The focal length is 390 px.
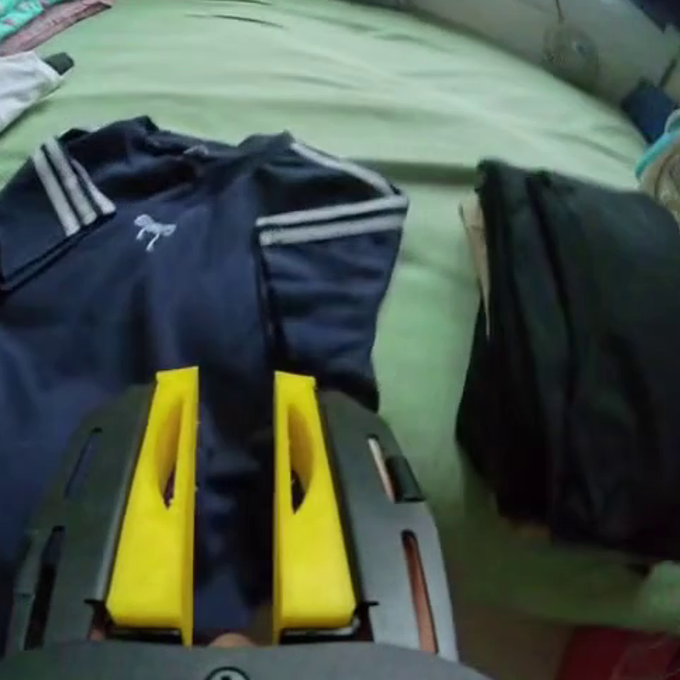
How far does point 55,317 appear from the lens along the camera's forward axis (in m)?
0.27

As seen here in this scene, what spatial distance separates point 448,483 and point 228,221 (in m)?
0.29

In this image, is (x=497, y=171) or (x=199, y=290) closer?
(x=199, y=290)

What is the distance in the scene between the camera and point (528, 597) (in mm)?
296

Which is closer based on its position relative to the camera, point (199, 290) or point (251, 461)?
point (251, 461)

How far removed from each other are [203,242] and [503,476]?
0.30 meters

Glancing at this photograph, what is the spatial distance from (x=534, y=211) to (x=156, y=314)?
0.33m

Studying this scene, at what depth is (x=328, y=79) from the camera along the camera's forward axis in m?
0.57

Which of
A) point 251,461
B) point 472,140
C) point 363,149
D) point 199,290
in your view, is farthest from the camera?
point 472,140

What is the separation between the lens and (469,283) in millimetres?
384

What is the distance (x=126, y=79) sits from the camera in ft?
1.54

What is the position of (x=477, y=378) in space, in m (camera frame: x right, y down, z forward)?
(0.112, 0.028, 0.312)

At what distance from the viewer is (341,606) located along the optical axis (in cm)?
5.8

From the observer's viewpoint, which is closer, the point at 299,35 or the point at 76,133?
the point at 76,133

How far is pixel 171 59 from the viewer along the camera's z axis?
0.53 metres

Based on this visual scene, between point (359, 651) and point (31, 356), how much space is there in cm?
31.4

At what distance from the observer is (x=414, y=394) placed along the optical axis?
30.6 cm

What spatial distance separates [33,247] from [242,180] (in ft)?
0.71

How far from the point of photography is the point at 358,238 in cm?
36.6

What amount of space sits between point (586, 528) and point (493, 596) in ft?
0.51

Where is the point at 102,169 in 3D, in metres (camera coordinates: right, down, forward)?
(-0.239, -0.190, 0.346)

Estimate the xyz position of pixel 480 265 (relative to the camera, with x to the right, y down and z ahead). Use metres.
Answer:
(0.142, -0.075, 0.388)

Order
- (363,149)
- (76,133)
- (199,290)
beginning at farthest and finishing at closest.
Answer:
(363,149) → (76,133) → (199,290)
